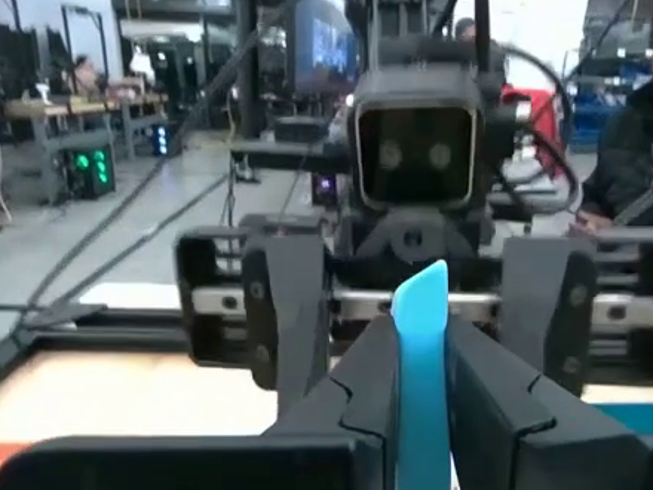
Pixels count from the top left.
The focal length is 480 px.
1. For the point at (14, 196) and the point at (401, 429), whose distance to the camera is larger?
the point at (14, 196)
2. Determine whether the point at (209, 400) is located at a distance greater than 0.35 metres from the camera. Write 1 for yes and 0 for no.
1
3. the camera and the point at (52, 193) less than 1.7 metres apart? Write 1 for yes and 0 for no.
0
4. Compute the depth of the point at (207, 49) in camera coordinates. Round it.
approximately 5.0 metres
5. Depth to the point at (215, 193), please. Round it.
approximately 4.4 metres
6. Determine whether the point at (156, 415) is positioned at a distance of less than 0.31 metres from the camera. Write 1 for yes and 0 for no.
0
